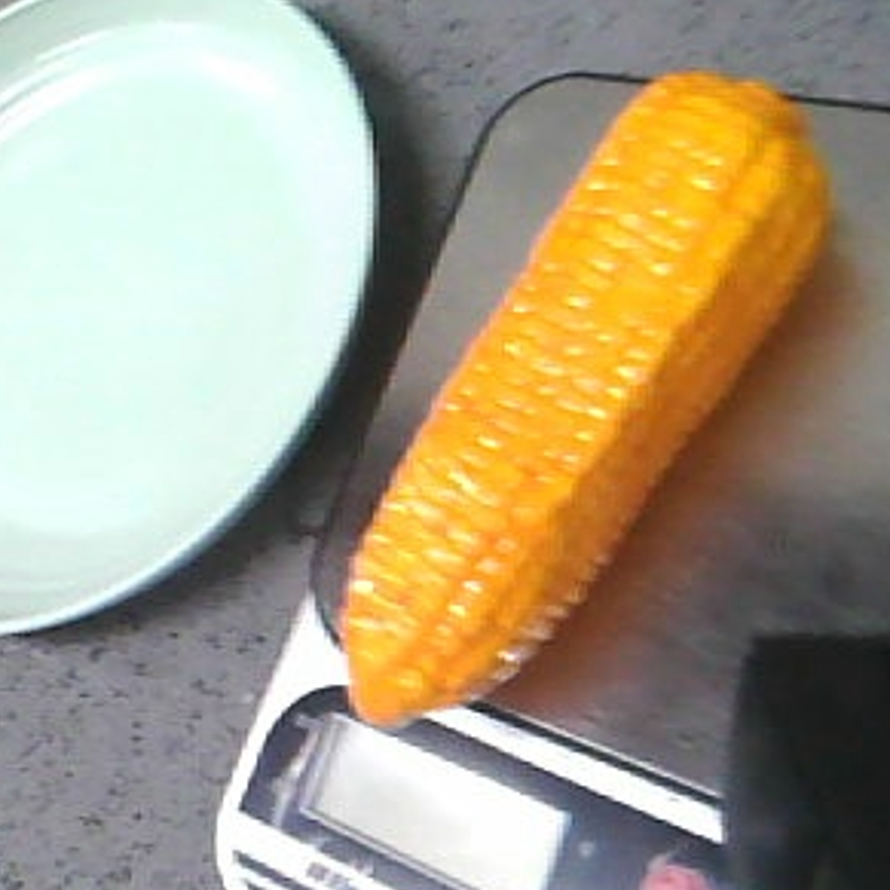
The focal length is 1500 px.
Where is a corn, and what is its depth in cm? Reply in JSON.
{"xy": [686, 230], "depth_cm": 26.9}
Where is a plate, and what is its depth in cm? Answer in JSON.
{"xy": [62, 307], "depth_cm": 42.9}
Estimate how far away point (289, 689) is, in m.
0.328
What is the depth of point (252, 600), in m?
0.365
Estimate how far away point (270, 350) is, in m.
0.380
